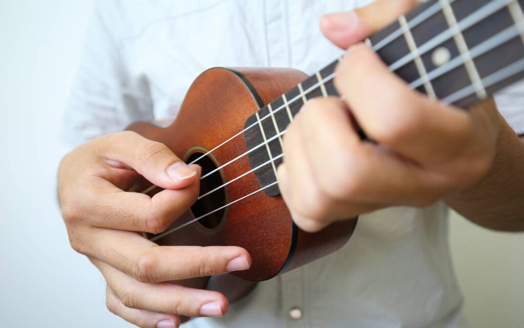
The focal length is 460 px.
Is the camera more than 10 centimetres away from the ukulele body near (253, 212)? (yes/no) yes
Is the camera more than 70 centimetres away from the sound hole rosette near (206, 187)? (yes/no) no
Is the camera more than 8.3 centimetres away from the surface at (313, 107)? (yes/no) yes
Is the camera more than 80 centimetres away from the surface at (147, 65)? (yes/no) no
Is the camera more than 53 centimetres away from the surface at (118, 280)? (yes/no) no
